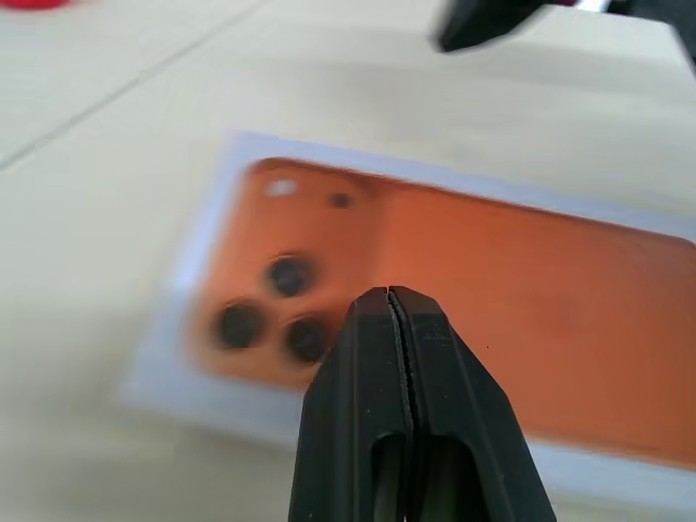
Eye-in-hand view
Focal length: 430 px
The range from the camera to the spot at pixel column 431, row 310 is 7.8cm.
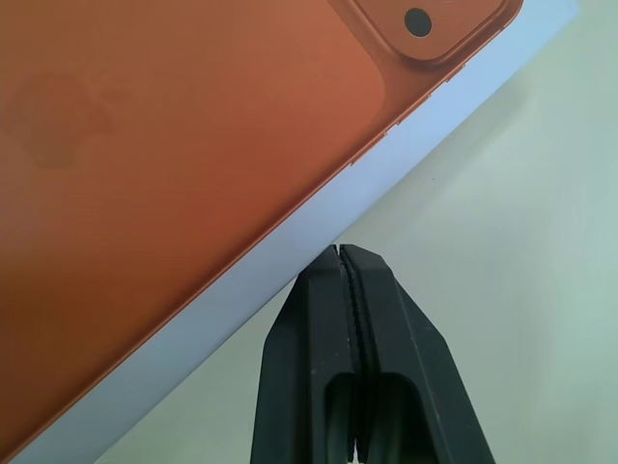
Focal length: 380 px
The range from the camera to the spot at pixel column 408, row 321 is 6.8cm.
